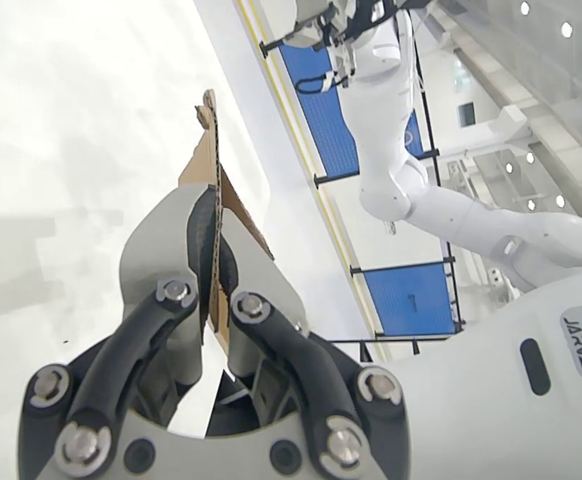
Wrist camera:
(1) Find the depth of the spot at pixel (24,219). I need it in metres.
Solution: 0.250m.
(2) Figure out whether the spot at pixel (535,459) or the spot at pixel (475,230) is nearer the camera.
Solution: The spot at pixel (535,459).
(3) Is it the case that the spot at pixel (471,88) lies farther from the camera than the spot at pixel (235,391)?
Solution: Yes.
